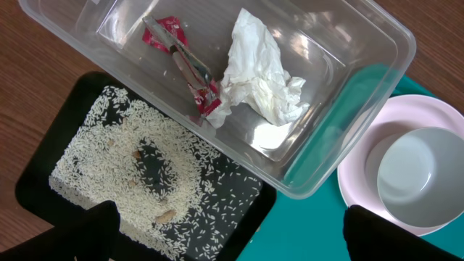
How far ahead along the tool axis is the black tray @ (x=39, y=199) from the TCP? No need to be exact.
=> 16 centimeters
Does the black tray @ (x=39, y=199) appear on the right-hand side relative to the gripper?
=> no
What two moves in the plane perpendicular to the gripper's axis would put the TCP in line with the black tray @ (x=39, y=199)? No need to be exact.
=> left 25 centimeters, down 14 centimeters
